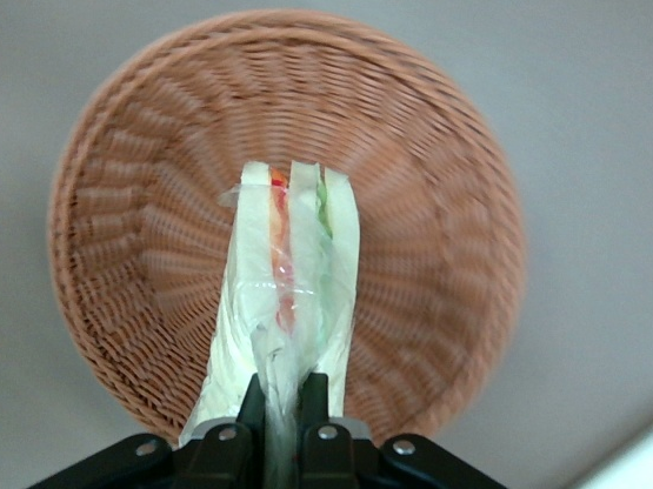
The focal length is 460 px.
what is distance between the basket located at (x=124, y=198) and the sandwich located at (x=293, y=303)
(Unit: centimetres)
approximately 21.2 centimetres
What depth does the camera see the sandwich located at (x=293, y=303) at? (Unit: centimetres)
approximately 15.1 centimetres
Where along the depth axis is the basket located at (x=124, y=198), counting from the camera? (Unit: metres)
approximately 0.312 metres
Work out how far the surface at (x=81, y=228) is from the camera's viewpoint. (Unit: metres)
approximately 0.296 metres
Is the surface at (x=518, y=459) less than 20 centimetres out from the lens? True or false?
false
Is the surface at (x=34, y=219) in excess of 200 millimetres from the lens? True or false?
true
